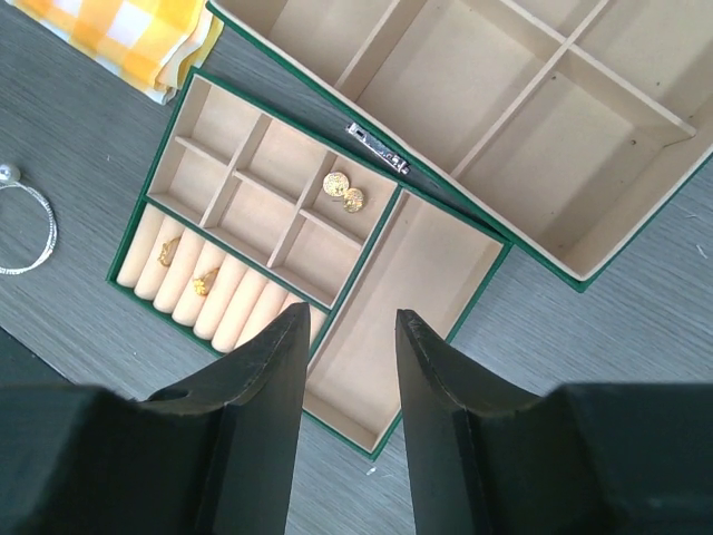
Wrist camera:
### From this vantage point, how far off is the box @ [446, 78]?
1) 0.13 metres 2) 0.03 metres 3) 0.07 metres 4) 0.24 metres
4)

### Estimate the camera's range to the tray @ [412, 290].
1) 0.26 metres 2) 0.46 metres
1)

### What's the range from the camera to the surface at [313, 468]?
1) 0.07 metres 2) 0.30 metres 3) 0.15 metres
2)

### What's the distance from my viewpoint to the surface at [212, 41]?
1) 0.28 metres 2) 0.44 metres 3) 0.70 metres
1)

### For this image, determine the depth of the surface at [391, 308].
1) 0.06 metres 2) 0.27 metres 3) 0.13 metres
2)

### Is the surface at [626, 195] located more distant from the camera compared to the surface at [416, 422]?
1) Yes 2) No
1)

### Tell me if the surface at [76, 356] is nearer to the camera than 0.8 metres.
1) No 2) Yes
2)

